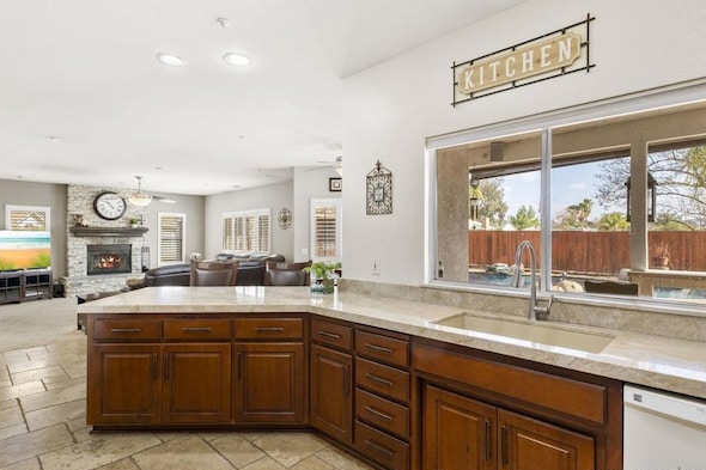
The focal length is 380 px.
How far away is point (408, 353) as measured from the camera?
6.69 ft

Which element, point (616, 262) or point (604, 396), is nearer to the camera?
point (604, 396)

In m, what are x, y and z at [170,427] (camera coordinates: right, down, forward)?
(-1.27, 1.34, 2.62)

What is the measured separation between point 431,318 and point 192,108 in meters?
3.37

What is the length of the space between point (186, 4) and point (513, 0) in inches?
75.2

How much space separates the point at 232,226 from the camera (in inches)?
414

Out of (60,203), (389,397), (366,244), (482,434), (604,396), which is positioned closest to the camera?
(604,396)

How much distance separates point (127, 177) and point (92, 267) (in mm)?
2785

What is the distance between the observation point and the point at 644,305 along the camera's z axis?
1.87 meters

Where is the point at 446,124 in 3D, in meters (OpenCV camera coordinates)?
(0.63, -0.75, 2.60)

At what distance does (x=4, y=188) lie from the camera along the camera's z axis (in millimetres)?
8163

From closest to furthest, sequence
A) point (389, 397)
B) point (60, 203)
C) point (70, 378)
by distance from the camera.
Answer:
point (389, 397), point (70, 378), point (60, 203)

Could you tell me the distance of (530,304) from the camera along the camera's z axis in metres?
2.16

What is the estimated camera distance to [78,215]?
908cm

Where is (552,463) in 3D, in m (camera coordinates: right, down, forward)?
(0.82, 0.94, 1.59)

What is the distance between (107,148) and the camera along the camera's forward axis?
569cm

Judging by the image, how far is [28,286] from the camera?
8030 millimetres

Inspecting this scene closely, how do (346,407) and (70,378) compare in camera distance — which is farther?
(70,378)

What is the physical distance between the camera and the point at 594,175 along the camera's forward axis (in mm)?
2226

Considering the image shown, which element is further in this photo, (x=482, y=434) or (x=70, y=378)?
(x=70, y=378)

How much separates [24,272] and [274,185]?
5624mm

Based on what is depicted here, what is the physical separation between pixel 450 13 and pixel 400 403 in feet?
7.62

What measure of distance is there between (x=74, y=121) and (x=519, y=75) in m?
4.70
